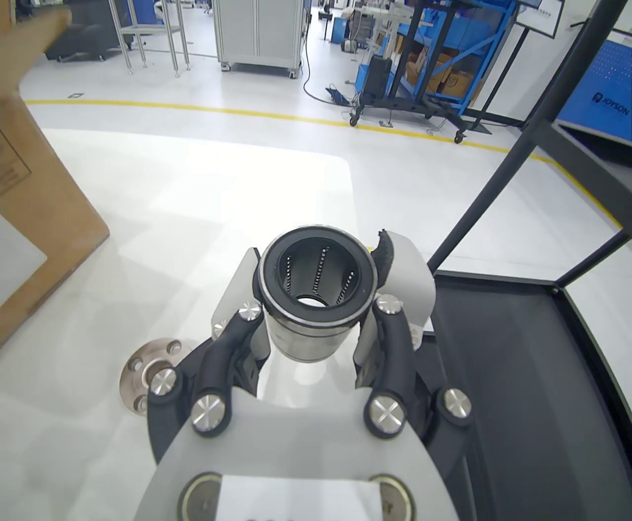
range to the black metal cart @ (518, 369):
0.43 meters
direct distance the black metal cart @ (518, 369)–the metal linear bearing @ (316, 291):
0.55 meters
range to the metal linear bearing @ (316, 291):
0.14 meters
